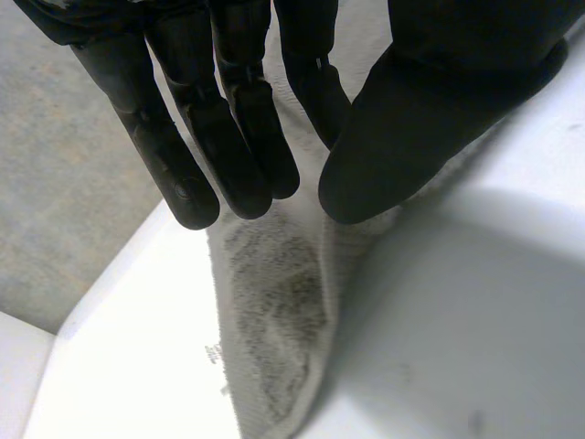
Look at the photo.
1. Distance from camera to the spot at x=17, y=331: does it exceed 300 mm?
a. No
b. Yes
b.
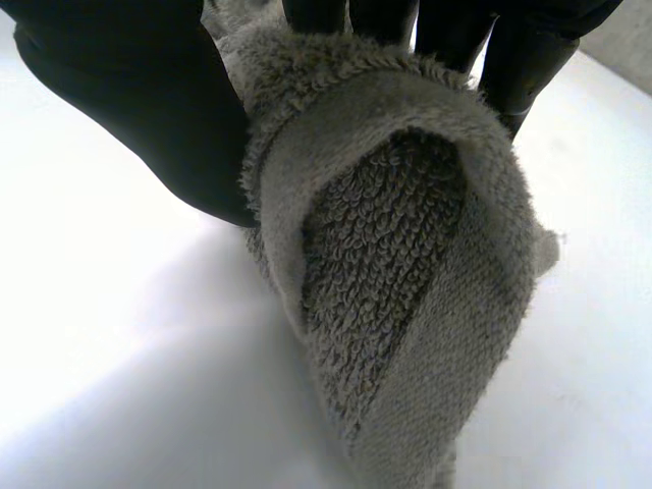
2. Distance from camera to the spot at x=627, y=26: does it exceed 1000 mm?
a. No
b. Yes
a.
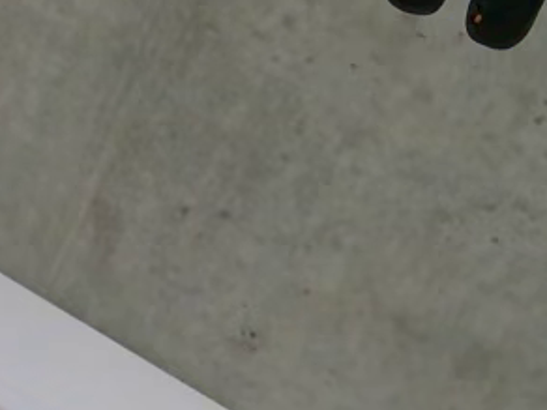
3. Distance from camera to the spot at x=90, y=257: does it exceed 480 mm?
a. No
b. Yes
b.
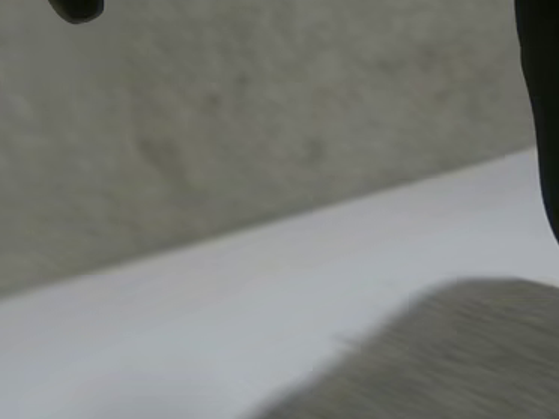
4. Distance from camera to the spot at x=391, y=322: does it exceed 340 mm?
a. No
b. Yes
b.
